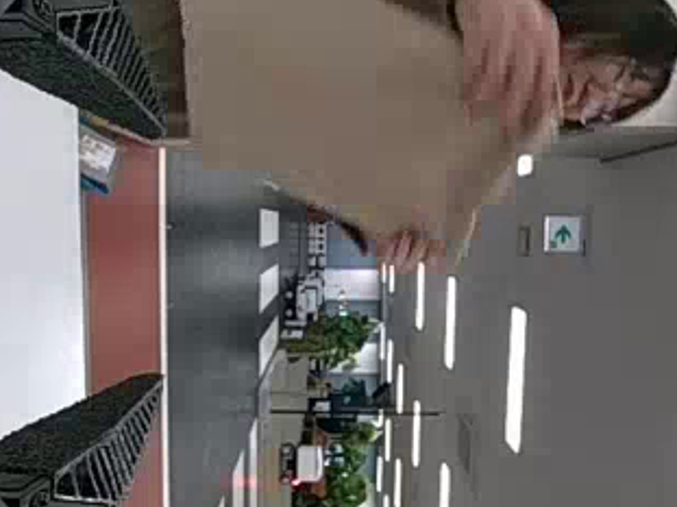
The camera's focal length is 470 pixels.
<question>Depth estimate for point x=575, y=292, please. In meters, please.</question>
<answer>I'd estimate 3.112 m.</answer>
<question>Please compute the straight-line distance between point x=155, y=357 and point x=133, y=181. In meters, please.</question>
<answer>Best guess: 1.097 m.</answer>
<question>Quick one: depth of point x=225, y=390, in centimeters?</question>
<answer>Estimated at 471.2 cm.</answer>
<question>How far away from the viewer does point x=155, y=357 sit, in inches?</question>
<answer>It's about 115.2 in away.</answer>
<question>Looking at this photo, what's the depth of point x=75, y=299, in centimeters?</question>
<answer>Around 50.3 cm.</answer>
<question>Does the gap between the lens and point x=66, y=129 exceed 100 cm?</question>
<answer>no</answer>
